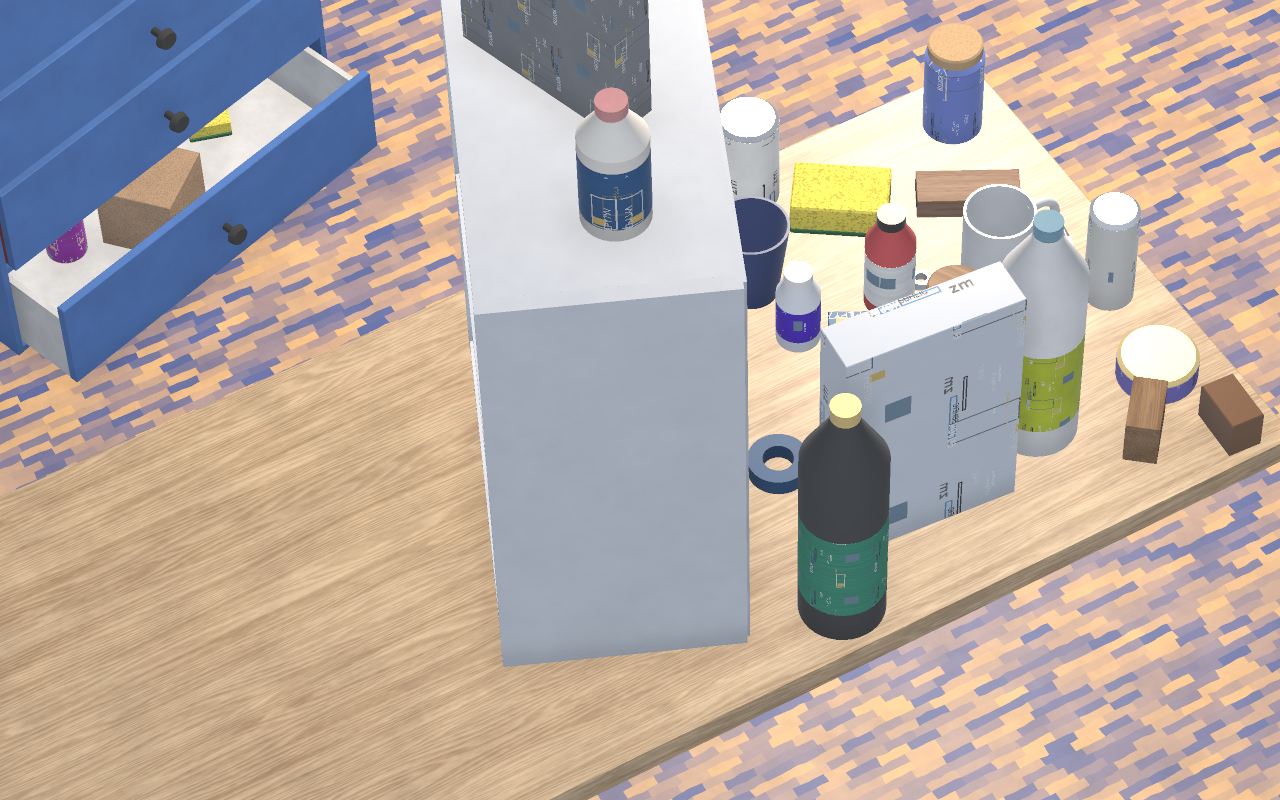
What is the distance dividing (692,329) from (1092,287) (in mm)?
748

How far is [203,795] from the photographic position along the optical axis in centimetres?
423.3

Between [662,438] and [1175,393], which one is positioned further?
[1175,393]

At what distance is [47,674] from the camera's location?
432.9 centimetres

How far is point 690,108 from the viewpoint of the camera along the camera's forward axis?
4061 millimetres

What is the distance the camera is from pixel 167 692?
4.311 m

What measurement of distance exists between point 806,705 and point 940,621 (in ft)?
2.700

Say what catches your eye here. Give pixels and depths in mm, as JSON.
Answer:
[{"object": "can", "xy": [1112, 250], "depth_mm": 4513}]

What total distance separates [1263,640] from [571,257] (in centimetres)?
155.1

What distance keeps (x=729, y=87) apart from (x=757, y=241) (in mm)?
1219

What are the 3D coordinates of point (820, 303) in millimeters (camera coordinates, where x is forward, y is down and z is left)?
(4534, -99, -186)

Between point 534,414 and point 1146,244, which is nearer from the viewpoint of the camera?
point 534,414

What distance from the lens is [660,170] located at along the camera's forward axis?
13.167 feet

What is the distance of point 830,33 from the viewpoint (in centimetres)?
586.1

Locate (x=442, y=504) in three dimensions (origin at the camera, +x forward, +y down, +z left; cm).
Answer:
(445.1, 10.6, 20.0)

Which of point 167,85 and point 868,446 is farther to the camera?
point 167,85

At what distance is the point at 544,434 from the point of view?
404.9 centimetres

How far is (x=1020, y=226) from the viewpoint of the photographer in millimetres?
4616
